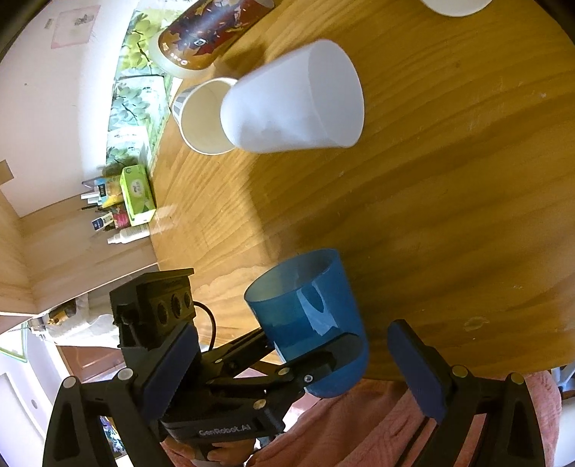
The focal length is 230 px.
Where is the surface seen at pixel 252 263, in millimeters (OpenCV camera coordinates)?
(-38, 33, 255)

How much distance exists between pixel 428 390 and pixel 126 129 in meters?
0.62

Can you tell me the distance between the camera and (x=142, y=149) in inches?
18.82

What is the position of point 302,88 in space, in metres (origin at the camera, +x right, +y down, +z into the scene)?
(0.007, -0.068, 0.094)

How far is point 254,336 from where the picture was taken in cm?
16.7

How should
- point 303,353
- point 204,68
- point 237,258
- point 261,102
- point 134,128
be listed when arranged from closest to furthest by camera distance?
point 261,102
point 303,353
point 204,68
point 237,258
point 134,128

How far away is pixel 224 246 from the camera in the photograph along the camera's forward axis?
0.957ft

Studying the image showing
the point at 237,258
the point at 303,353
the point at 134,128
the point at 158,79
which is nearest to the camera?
the point at 303,353

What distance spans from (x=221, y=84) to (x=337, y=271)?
0.17 meters

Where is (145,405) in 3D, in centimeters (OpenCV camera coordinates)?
(-4.8, 5.5, 5.2)

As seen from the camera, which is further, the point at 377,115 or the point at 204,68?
the point at 204,68

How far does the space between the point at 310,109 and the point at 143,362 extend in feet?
0.43

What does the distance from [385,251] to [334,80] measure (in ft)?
0.36

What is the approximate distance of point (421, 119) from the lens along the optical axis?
0.11 meters

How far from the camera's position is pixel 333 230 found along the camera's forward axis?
0.563ft

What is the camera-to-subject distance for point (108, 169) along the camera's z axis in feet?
1.61

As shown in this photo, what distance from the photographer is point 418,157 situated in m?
0.12

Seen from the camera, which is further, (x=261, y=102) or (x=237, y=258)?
(x=237, y=258)

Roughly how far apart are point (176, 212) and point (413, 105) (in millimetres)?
390

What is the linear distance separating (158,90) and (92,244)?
0.45 metres

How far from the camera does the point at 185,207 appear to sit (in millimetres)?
349

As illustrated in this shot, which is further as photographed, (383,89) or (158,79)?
(158,79)

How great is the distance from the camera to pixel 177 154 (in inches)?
13.03
